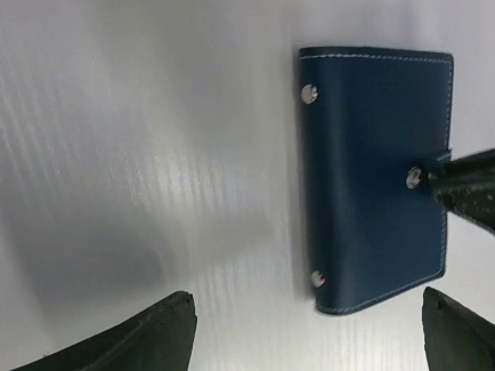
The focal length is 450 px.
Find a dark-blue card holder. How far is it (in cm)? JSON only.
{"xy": [374, 106], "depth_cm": 17.3}
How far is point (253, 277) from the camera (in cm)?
17.7
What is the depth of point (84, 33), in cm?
12.3
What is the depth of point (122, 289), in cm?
14.6
